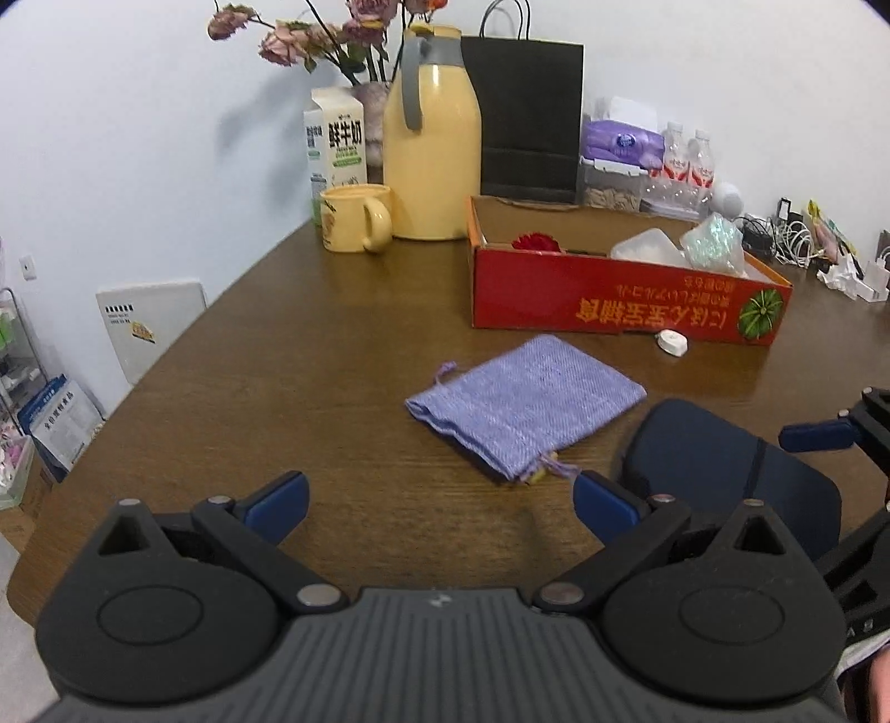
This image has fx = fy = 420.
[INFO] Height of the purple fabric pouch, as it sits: 2.3 cm
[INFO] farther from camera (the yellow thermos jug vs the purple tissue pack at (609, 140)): the purple tissue pack
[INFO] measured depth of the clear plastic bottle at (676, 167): 64.2 cm
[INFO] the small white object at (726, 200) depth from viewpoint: 64.7 cm
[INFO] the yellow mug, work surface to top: 7.6 cm
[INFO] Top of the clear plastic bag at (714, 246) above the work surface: 11.3 cm
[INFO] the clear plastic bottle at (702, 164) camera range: 63.3 cm
